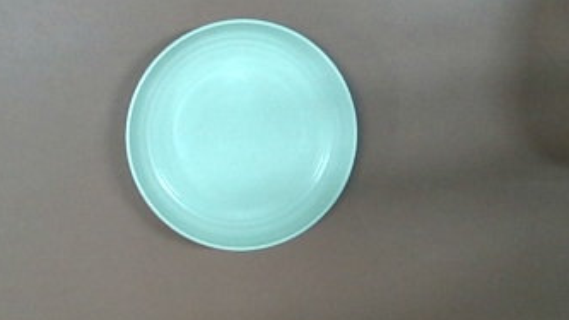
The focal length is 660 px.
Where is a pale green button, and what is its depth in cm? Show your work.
Location: (241, 124)
Opposite edges: (127, 134), (356, 134)
Size in the image = 356 - 127 = 229 px
Real size ≈ 18.8 cm
Depth = focal length × real size / size in the image = 660 × 18.8 / 229 = 54.2 cm
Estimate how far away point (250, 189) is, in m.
0.56
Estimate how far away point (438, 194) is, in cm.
57.0
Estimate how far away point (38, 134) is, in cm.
55.8
